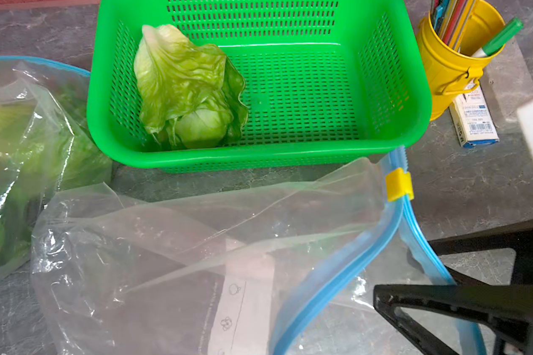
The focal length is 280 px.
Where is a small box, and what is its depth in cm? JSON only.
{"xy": [474, 126], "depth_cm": 41.0}
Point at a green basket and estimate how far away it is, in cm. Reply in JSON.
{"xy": [312, 28], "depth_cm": 43.4}
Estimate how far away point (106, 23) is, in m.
0.331
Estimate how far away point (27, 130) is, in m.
0.247
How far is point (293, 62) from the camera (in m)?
0.440
